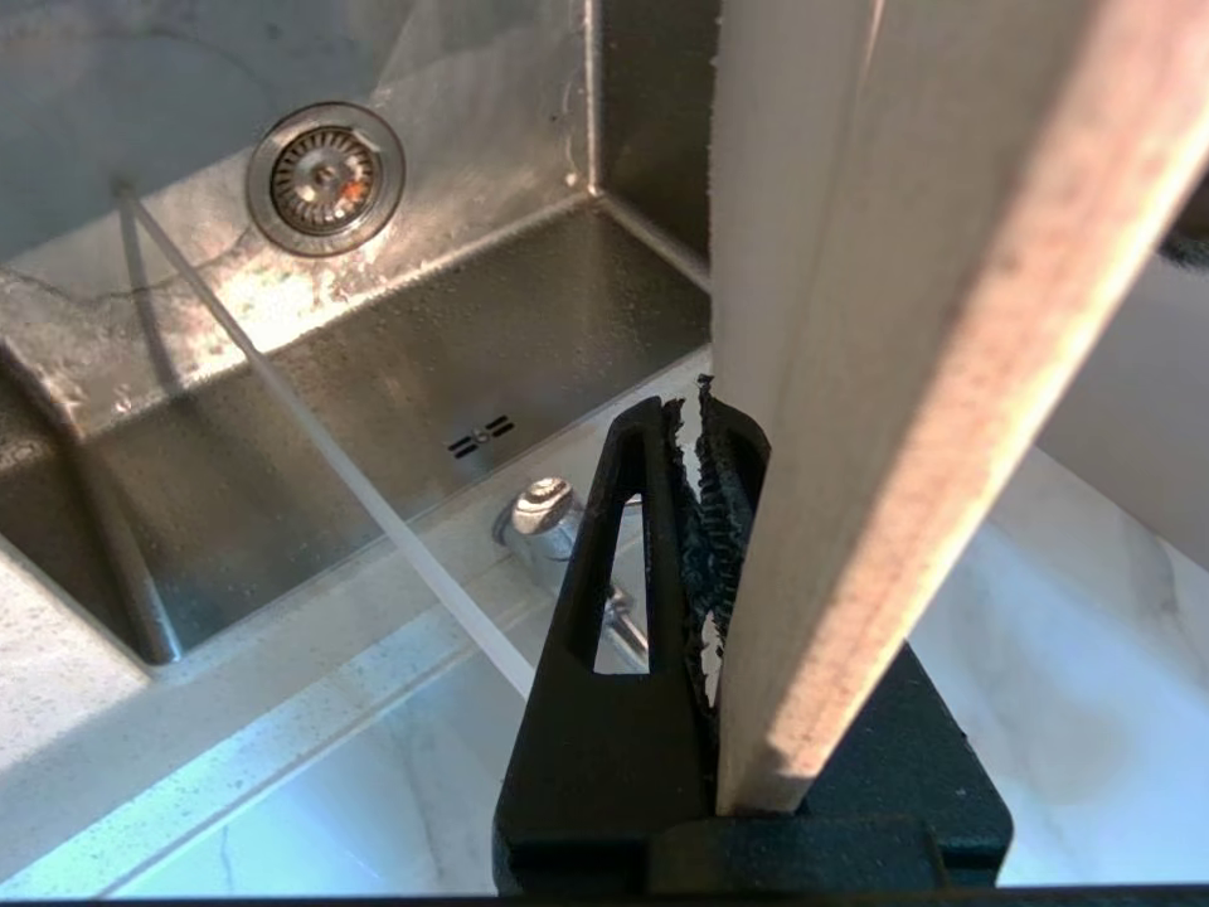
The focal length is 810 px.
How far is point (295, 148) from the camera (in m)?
0.552
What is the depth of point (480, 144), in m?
0.643
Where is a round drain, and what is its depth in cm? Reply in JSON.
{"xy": [326, 161], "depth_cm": 57.4}
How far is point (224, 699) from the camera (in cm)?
52.6
